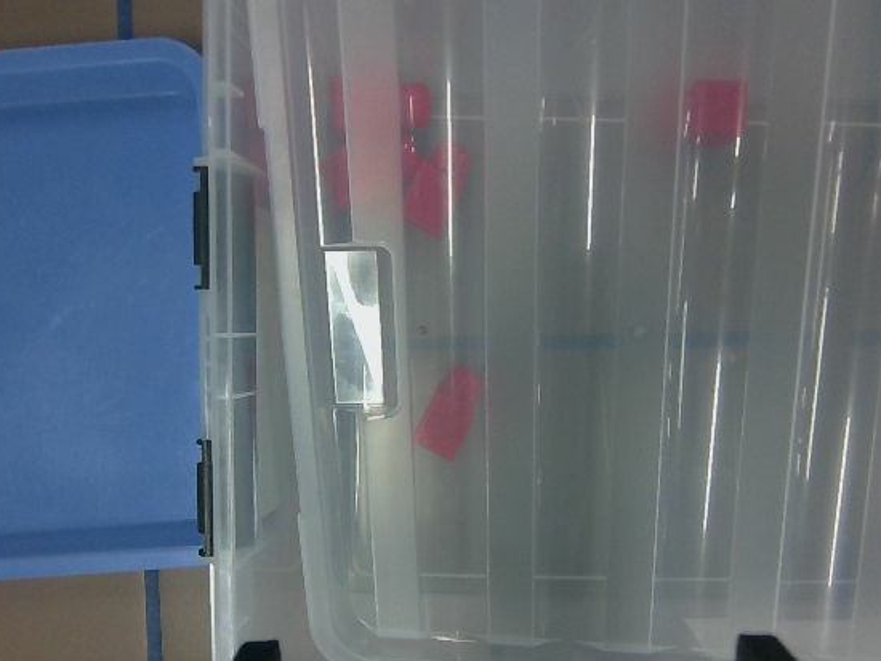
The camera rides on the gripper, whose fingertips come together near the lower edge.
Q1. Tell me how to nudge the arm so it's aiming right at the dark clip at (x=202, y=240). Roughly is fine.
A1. Lining up the fingers on the dark clip at (x=202, y=240) means moving them 12 centimeters to the left and 10 centimeters up.

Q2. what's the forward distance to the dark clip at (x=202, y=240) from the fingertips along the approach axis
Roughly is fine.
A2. Along where the gripper points, the separation between its tips and the dark clip at (x=202, y=240) is 17 centimeters.

